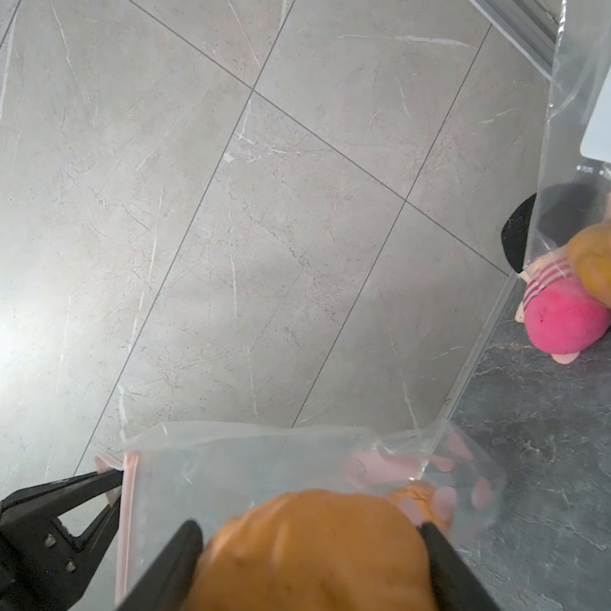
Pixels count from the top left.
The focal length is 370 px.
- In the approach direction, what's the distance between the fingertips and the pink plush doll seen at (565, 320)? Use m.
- 0.266 meters
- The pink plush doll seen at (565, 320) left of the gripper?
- nope
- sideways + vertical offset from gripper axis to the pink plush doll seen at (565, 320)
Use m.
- right by 0.244 meters and down by 0.066 meters
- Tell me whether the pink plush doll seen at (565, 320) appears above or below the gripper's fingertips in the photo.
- above
